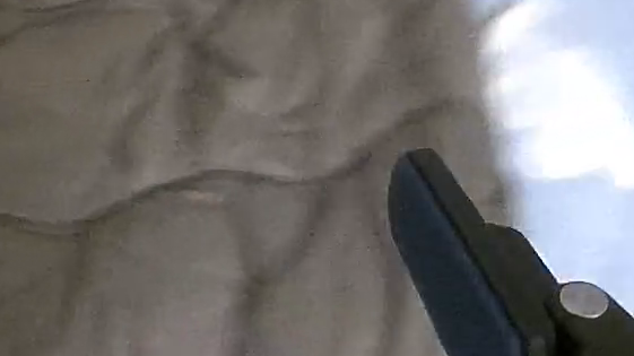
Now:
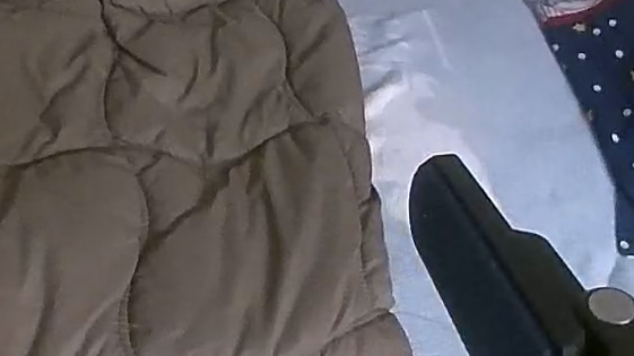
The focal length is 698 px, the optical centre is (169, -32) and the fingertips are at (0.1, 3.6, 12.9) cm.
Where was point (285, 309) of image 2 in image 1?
[411, 345]
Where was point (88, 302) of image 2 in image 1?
out of view
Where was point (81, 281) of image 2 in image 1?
out of view
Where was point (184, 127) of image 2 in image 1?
[278, 137]
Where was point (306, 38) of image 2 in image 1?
out of view
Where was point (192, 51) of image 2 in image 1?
[278, 35]
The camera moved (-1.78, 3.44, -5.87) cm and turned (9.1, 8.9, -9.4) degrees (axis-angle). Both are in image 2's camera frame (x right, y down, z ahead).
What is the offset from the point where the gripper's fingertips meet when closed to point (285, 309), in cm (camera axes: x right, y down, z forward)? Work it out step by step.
Same point in image 1: (411, 345)
Lens distortion: too large to triangulate
Depth ≈ 23.2 cm
Right of the camera ≈ 4.2 cm
Down from the camera ≈ 12.5 cm
Offset = (right, down, depth) − fingertips = (4.2, 12.5, 23.2) − (0.1, 3.6, 12.9) = (4.1, 8.9, 10.3) cm
Between the fingers? no
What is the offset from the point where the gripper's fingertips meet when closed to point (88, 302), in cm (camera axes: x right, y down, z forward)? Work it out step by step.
Same point in image 1: out of view, so can't triangulate
Depth ≈ 21.5 cm
Right of the camera ≈ -2.7 cm
Down from the camera ≈ 11.3 cm
Offset = (right, down, depth) − fingertips = (-2.7, 11.3, 21.5) − (0.1, 3.6, 12.9) = (-2.8, 7.7, 8.6) cm
Between the fingers? no
